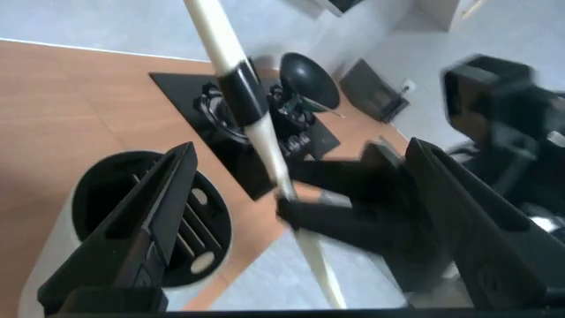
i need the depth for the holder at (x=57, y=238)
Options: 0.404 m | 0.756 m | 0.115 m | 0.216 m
0.216 m
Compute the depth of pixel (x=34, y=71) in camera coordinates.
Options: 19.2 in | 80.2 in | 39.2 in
19.2 in
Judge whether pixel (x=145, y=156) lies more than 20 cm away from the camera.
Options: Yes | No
Yes
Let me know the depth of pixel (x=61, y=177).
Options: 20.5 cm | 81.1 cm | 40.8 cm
40.8 cm
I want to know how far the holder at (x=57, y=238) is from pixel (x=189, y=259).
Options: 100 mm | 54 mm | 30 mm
100 mm
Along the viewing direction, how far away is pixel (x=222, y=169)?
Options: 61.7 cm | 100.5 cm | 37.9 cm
61.7 cm
